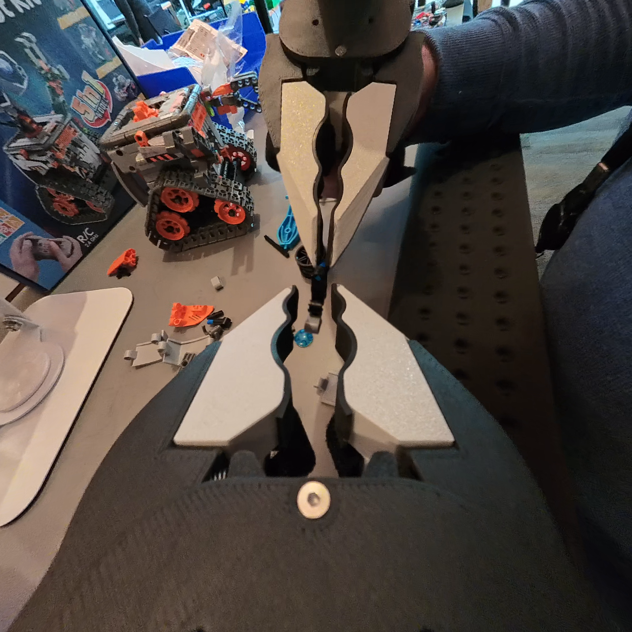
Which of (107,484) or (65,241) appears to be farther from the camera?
(65,241)

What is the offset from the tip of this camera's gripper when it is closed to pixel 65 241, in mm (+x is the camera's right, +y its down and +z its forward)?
(-335, -84, 203)

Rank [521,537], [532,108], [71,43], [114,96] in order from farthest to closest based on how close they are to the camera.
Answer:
[114,96], [71,43], [532,108], [521,537]

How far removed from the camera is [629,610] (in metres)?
0.120

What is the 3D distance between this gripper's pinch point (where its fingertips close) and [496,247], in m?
0.155

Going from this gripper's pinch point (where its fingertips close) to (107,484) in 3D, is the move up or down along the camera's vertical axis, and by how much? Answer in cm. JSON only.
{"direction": "down", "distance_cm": 5.1}

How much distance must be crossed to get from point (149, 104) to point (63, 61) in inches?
6.18

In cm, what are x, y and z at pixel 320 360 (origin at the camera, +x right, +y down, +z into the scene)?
(0.4, 3.6, 21.4)

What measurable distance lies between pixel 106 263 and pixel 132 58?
1.097 ft

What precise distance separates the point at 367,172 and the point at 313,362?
0.456ft

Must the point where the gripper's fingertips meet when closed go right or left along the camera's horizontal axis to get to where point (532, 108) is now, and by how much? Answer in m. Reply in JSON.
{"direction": "right", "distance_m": 0.190}

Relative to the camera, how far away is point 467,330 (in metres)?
0.178

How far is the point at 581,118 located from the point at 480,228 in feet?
0.547

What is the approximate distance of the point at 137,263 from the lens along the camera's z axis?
34.1cm

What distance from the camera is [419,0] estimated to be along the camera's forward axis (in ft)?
5.756

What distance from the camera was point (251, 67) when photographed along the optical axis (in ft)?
1.517

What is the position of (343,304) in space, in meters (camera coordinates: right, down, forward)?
(0.012, -0.005, 0.116)

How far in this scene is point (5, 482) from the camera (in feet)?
0.720

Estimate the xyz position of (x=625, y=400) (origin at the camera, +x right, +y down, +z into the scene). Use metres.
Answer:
(0.140, 0.038, 0.120)

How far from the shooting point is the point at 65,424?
0.235 m

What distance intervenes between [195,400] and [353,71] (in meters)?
0.186

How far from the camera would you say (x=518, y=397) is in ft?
0.498

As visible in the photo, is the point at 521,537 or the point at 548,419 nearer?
the point at 521,537

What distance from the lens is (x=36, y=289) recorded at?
0.340m

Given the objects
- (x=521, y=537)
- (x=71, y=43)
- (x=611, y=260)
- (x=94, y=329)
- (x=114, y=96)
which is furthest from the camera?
(x=114, y=96)

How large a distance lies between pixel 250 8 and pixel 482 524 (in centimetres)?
365.7

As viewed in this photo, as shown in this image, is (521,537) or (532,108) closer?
(521,537)
